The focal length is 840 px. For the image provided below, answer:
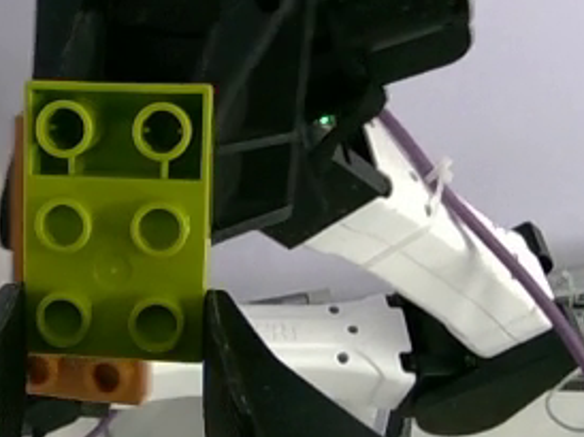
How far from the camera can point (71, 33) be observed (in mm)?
213

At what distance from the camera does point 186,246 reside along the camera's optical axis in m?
0.14

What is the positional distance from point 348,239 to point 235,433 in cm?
33.6

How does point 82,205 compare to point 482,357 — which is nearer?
point 82,205

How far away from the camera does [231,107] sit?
0.21 m

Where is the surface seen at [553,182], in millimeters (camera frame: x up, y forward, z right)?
(36, 866, 250)

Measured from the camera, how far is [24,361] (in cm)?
13.2

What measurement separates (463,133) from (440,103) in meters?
0.04

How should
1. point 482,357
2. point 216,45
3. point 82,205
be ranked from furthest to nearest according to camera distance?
1. point 482,357
2. point 216,45
3. point 82,205

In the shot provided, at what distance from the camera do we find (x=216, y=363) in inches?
4.50

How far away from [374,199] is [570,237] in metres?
0.57

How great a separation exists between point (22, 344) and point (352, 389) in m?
0.44

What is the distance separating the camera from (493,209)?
87.8cm

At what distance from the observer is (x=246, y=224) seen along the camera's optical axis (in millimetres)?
233

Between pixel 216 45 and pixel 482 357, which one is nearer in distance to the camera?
pixel 216 45

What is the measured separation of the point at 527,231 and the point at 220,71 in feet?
1.25

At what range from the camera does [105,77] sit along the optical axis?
0.24 meters

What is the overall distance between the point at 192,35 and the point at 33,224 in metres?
0.12

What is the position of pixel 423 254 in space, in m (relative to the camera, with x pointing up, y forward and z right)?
(-0.019, 0.454, 0.066)

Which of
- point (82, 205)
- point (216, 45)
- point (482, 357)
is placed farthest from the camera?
point (482, 357)

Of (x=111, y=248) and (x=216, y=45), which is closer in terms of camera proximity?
(x=111, y=248)

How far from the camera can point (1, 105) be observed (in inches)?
29.11

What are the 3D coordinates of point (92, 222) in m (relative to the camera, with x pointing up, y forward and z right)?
(-0.001, 0.136, -0.033)
